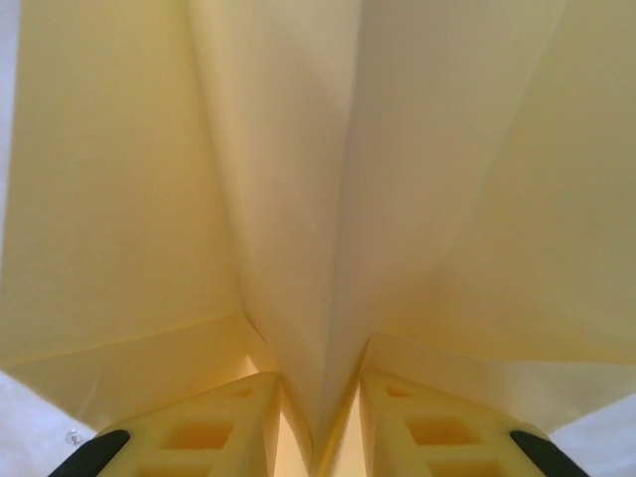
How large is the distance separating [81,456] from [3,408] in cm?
8.6

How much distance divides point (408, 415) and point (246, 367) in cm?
5.8

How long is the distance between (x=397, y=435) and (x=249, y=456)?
0.02 m

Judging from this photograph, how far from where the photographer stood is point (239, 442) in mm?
61

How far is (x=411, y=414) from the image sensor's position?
2.74 inches

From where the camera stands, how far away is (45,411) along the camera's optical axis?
0.382 feet

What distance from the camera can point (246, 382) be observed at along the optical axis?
0.08 metres

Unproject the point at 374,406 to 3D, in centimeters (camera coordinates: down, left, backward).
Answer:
(3.1, -1.0, -7.3)

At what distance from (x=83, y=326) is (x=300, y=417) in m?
0.07

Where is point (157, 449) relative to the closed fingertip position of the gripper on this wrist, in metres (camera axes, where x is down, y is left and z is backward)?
(-0.004, 0.025, 0.034)

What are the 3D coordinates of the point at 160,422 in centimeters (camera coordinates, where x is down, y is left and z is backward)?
(3.1, 2.7, -6.7)

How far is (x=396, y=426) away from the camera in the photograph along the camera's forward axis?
2.56 inches

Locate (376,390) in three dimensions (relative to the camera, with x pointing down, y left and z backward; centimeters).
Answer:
(3.0, -1.2, -7.9)

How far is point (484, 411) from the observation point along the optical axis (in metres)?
0.07

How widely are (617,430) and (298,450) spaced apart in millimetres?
90

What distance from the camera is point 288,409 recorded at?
100mm

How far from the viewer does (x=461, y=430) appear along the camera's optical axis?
0.224 feet

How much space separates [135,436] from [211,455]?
0.57 inches

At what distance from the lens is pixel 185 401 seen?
74 mm
